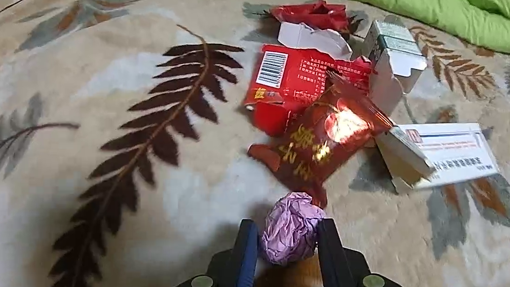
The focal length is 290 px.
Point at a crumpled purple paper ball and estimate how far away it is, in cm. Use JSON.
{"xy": [290, 227], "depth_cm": 11.8}
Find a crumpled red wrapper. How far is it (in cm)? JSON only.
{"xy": [313, 14], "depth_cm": 21.6}
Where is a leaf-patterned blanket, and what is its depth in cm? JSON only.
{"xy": [80, 123], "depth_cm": 13.9}
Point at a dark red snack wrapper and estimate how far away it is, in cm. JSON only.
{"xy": [318, 142], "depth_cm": 14.1}
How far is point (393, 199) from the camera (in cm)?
16.8
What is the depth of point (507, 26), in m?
0.401
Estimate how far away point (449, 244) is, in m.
0.154
